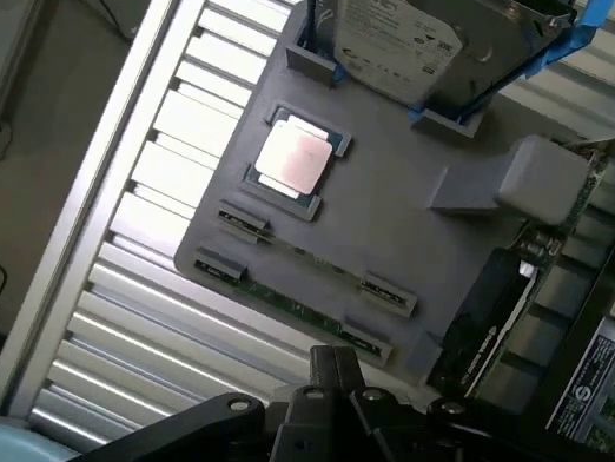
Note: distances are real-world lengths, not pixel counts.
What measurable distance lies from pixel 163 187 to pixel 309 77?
129 mm

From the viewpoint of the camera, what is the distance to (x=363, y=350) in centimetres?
30.9

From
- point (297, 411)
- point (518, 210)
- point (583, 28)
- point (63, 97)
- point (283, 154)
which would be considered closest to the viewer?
point (297, 411)

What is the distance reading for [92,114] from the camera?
1.162 m

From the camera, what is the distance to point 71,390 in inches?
13.45

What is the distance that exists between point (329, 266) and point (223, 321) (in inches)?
3.42

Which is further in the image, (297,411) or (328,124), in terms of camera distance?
(328,124)

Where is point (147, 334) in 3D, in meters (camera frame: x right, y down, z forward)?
(-0.116, 0.075, 0.334)

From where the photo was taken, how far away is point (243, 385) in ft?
1.103

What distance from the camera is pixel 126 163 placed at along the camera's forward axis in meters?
0.327

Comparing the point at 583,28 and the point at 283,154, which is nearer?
the point at 583,28

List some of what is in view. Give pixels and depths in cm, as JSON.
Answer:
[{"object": "slatted tabletop", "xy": [152, 169], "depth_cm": 32.8}, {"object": "ram", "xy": [297, 303], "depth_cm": 32.2}, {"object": "gray fixture", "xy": [436, 256], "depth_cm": 32.2}]

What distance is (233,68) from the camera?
32.5cm

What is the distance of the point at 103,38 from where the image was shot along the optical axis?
3.785ft

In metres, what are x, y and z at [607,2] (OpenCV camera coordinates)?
(0.101, -0.077, 0.157)

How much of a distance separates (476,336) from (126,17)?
3.927 feet

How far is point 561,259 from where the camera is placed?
33.0 centimetres
